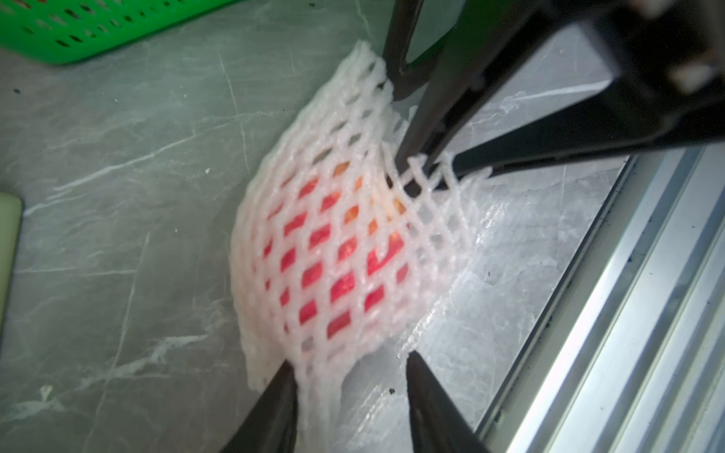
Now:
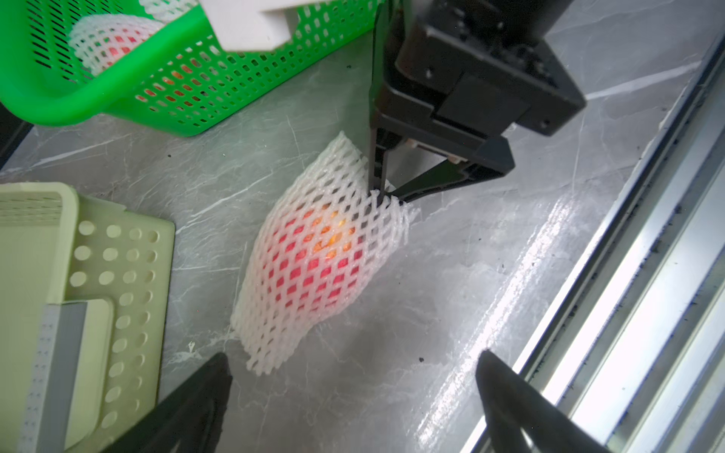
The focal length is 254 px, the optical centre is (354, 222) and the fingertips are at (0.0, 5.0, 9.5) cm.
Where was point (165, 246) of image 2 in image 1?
[4, 234]
